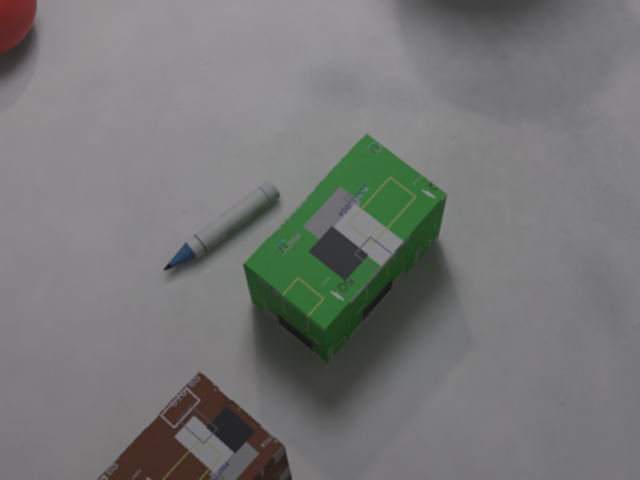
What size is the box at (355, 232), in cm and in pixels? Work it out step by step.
True span ≈ 14.0 cm
Edges: (277, 323), (412, 169)
Span in the image = √((412 - 277)² + (323 - 169)²) = 205 px
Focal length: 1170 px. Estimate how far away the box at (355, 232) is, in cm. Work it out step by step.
Distance from the camera = focal length × true span / span in the image = 1170 × 14.0 / 205 = 79.9 cm
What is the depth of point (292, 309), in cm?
74.6
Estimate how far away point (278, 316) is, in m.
0.792
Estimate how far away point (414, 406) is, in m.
0.790
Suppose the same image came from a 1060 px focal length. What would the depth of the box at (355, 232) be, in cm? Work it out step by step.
Distance from the camera = focal length × true span / span in the image = 1060 × 14.0 / 205 = 72.4 cm
